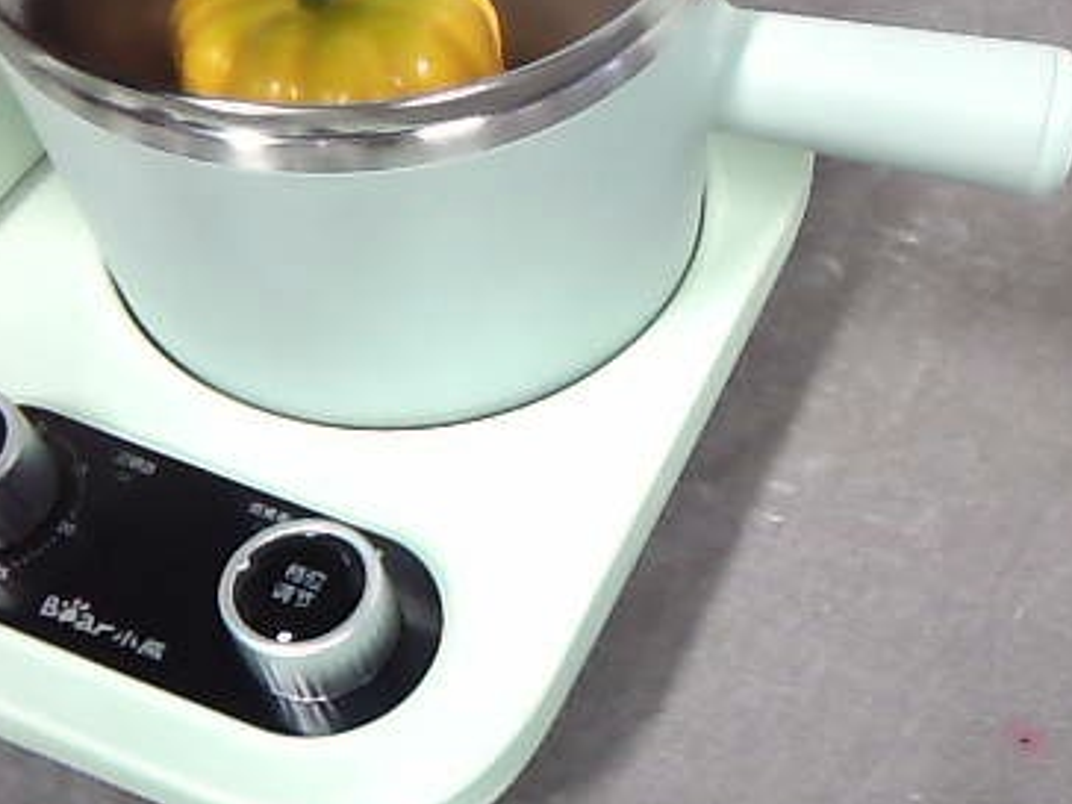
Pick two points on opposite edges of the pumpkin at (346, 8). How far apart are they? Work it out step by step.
Actual size ≈ 7.4 cm
Endpoints: (175, 8), (493, 8)
Size in the image = 493 - 175 = 318 px
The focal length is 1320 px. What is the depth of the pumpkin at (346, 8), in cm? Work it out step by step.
Distance from the camera = focal length * actual size / size in the image = 1320 * 7.4 / 318 = 30.7 cm
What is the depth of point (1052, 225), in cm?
43.6
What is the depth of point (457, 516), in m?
0.304
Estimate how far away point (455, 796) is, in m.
0.272
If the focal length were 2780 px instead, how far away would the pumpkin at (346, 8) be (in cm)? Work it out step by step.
Distance from the camera = focal length * actual size / size in the image = 2780 * 7.4 / 318 = 64.7 cm
